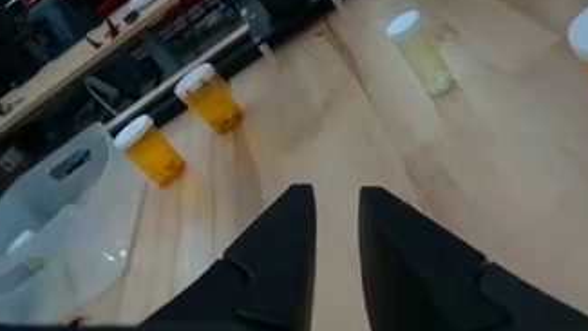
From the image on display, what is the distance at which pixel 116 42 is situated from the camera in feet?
7.204

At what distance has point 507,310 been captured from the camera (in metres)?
0.064

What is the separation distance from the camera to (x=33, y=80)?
2.821 metres

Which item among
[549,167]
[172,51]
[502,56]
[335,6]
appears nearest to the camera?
[549,167]

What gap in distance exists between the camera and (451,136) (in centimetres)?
38.4

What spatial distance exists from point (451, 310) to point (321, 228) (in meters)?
0.330

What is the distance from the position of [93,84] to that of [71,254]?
103.37 inches

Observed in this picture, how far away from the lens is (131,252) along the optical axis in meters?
0.551

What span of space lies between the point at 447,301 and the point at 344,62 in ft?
1.716

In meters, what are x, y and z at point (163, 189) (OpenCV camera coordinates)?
(-0.136, 0.024, 0.617)

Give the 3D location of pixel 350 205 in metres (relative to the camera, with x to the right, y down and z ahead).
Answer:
(0.037, 0.026, 0.396)

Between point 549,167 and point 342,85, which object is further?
point 342,85

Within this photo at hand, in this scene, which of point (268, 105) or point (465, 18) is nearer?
point (465, 18)

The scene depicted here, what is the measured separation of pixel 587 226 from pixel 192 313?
0.838ft

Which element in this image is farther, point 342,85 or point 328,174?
point 342,85

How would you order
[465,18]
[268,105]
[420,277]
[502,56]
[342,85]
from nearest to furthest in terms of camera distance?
[420,277] → [502,56] → [465,18] → [342,85] → [268,105]

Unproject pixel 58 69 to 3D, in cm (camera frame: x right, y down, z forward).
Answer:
(-104.4, -42.7, 256.5)

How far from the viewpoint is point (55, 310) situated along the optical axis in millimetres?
547

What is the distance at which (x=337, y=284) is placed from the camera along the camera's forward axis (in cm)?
34.5

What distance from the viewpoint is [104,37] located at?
236.8 cm

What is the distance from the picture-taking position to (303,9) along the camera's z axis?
2.343 feet

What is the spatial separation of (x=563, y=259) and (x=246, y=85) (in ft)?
1.584

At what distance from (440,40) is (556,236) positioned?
25.4cm
